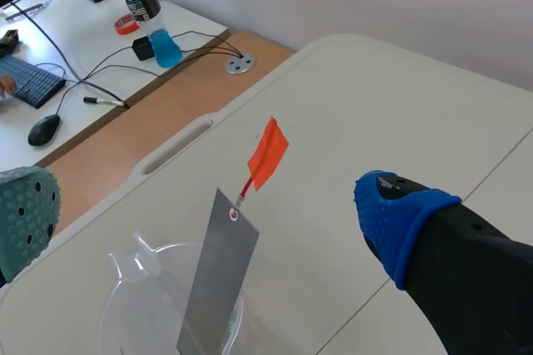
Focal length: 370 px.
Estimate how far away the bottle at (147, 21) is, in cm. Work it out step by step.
Real size ~ 5.8 cm
Edge pixels: (139, 26), (161, 15)
Size in the image = sqrt((161 - 139)**2 + (26 - 15)**2) = 25 px
Depth = focal length * real size / size in the image = 370 * 5.8 / 25 = 85.8 cm
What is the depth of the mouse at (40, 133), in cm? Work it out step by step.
Real size ~ 9.7 cm
Edge pixels: (30, 144), (58, 116)
Size in the image = sqrt((58 - 30)**2 + (144 - 116)**2) = 40 px
Depth = focal length * real size / size in the image = 370 * 9.7 / 40 = 89.7 cm
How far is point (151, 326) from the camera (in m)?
0.268
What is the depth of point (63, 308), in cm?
34.5
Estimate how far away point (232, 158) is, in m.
0.405
